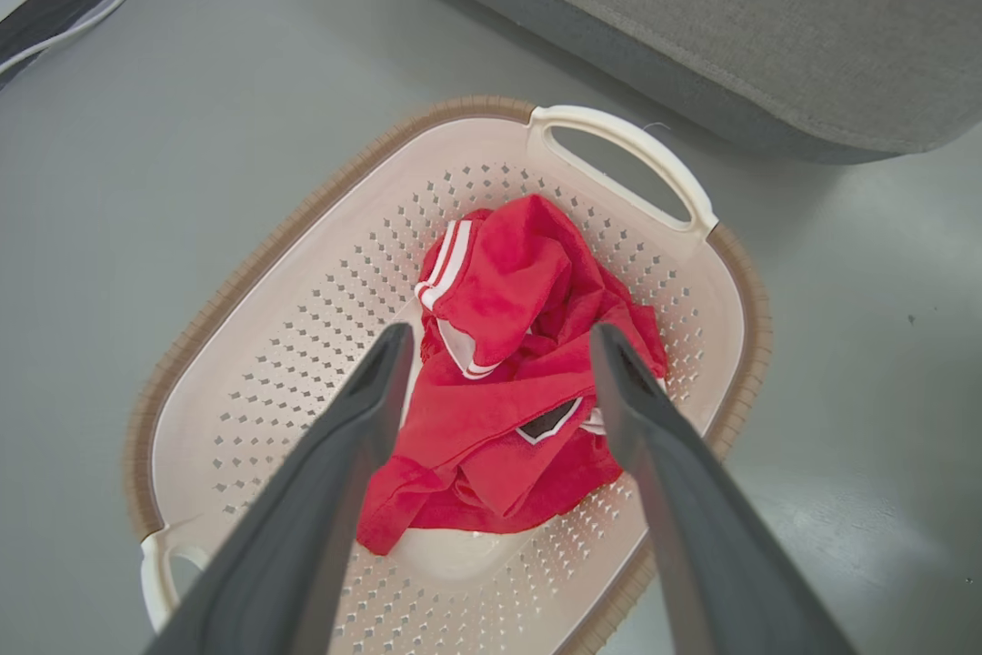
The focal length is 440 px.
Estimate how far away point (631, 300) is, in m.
0.271
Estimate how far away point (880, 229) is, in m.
0.359
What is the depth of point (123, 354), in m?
0.343
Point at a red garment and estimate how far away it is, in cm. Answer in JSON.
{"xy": [517, 289], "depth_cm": 23.7}
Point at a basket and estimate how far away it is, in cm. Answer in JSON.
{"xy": [469, 592], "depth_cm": 28.2}
